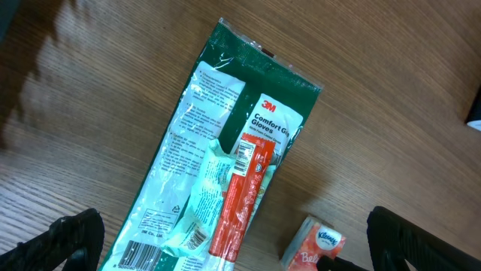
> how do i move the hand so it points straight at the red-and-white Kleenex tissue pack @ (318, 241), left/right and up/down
3.7 inches right, 6.6 inches down.
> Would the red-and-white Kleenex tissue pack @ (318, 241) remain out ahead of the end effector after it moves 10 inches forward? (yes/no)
No.
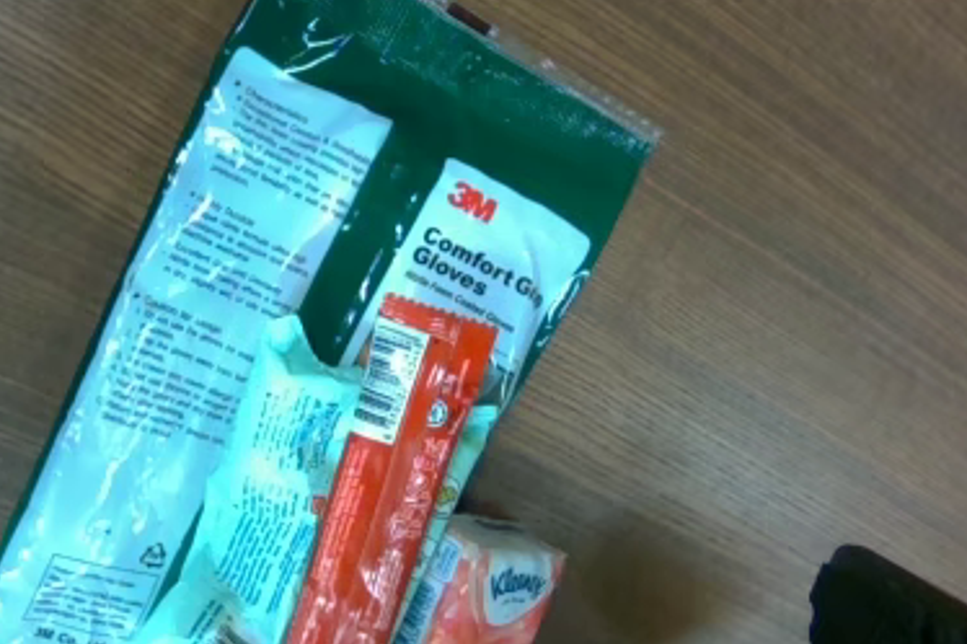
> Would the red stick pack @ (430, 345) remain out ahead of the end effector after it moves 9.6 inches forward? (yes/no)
No.
